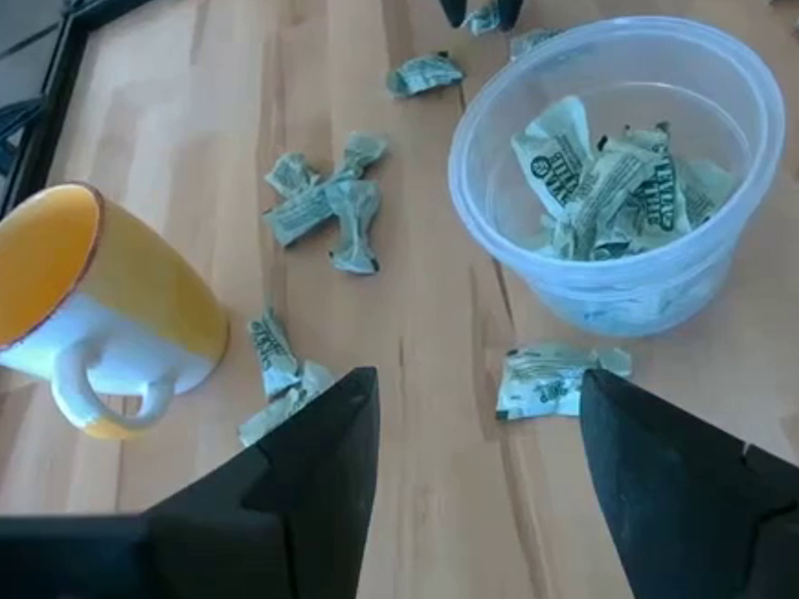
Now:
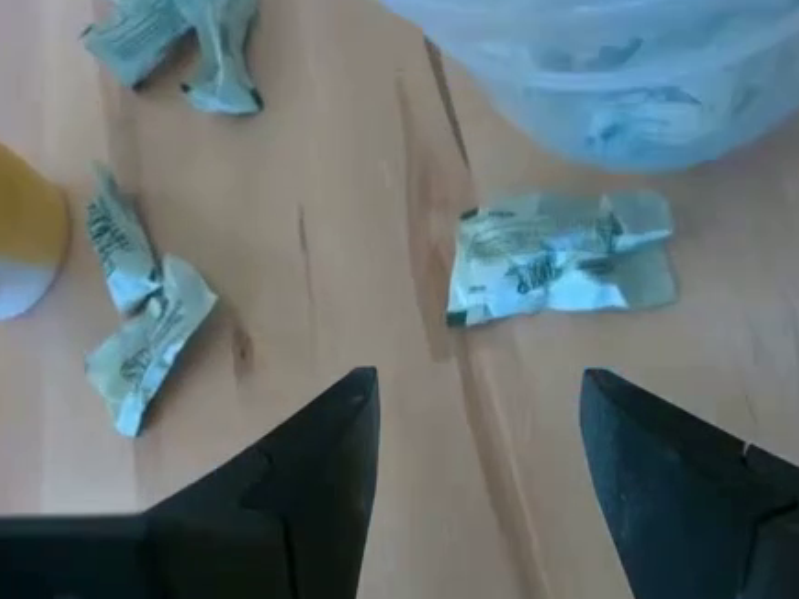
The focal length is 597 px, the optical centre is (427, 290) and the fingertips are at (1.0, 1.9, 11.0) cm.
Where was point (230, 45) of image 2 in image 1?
[361, 229]
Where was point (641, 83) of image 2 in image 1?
[615, 298]
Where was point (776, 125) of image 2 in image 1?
[690, 317]
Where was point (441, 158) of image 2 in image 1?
[495, 316]
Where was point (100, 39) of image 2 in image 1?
[276, 217]
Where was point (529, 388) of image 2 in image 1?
[544, 461]
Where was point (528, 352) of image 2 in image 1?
[545, 440]
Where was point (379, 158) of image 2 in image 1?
[454, 312]
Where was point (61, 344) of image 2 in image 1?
[216, 416]
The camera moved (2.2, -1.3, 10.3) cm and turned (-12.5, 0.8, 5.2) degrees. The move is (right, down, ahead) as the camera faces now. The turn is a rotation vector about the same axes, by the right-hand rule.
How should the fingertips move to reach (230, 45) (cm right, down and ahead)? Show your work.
Same point in image 1: (361, 229)
Lens distortion: small
Without the rotation = (361, 229) rotated by (12.5, -0.8, -5.2) degrees = (338, 99)
Disparity in x = 338 - 230 = 108 px
Pixels from centre = 338 - 427 = -89 px
Depth = (focal length * move right - pixels from centre * move ahead) / disparity = (597 * 2.2 - (-89) * 10.3) / 108 = (1313.4 - (-916.7)) / 108 = 2230.1 / 108 = 20.6 cm
Right of the camera = (x - centre x) * depth / focal length = (230 - 427) * 20.6 / 597 = -6.8 cm
Down from the camera = (y - centre y) * depth / focal length = (45 - 290) * 20.6 / 597 = -8.5 cm
From the fingertips = (right, down, depth) - fingertips = (-6.8, -8.5, 20.6) - (1.0, 1.9, 11.0) = (-7.8, -10.4, 9.6) cm
Would closing now pinch that exact spot? no
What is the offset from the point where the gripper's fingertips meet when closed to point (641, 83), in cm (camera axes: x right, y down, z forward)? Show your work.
Same point in image 1: (615, 298)
Lens distortion: small
Without the rotation = (615, 298) rotated by (12.5, -0.8, -5.2) degrees = (604, 149)
Disparity in y = 149 - 83 = 66 px
Pixels from centre = 149 - 290 = -141 px
Depth = (focal length * move down - pixels from centre * move ahead) / disparity = (597 * (-1.3) - (-141) * 10.3) / 66 = (-776.1 - (-1452.3)) / 66 = 676.2 / 66 = 10.2 cm
Right of the camera = (x - centre x) * depth / focal length = (641 - 427) * 10.2 / 597 = 3.7 cm
Down from the camera = (y - centre y) * depth / focal length = (83 - 290) * 10.2 / 597 = -3.5 cm
From the fingertips = (right, down, depth) - fingertips = (3.7, -3.5, 10.2) - (1.0, 1.9, 11.0) = (2.7, -5.4, -0.8) cm
Would closing now pinch that exact spot? no
